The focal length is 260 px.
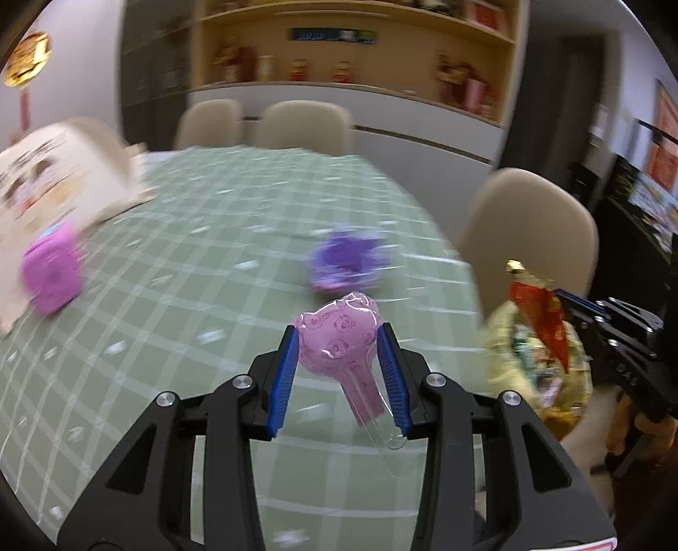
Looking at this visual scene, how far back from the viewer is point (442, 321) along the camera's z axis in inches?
9.77

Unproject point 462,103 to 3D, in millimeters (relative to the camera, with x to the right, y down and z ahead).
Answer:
(658, -873, 1038)

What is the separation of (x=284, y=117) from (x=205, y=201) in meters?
0.69

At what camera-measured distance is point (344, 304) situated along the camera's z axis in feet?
0.45

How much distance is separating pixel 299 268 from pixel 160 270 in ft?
0.55

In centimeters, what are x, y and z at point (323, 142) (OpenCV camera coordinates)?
(-4.9, -47.0, 87.4)

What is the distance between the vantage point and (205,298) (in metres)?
0.23

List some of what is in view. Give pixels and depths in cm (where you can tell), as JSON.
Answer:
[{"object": "pink square box", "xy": [53, 276]}, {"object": "purple flower-shaped cup", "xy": [345, 263], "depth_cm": 25.0}, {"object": "green checked tablecloth", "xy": [191, 276], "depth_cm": 25.4}, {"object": "yellowish trash bag", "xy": [526, 360]}, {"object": "pink spoon-shaped wrapper", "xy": [339, 339], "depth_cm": 12.6}, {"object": "snack bag", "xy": [540, 314], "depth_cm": 13.3}]

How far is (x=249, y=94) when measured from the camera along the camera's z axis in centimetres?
105.0

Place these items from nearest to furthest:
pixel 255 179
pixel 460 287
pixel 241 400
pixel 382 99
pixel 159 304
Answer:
pixel 241 400 < pixel 159 304 < pixel 460 287 < pixel 255 179 < pixel 382 99

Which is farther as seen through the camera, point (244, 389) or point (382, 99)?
point (382, 99)

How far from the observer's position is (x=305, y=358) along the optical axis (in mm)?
123

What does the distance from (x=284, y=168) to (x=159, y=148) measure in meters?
1.48

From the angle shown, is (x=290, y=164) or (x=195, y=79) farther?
(x=195, y=79)

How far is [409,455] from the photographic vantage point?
0.478ft

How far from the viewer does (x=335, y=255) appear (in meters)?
0.26

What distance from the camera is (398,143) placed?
3.547 feet
